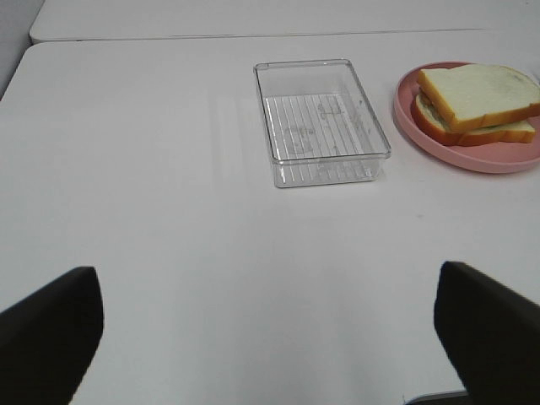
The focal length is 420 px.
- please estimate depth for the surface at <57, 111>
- It's about 55.5 centimetres away.
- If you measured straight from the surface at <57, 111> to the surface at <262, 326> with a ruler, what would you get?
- Around 39.7 centimetres, point to point.
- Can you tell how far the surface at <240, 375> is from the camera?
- Roughly 34.2 centimetres from the viewpoint.
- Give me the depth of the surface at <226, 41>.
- The camera is 68.9 centimetres from the surface at <226, 41>.
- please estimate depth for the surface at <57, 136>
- The camera is 52.4 centimetres from the surface at <57, 136>.
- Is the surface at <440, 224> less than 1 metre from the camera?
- yes
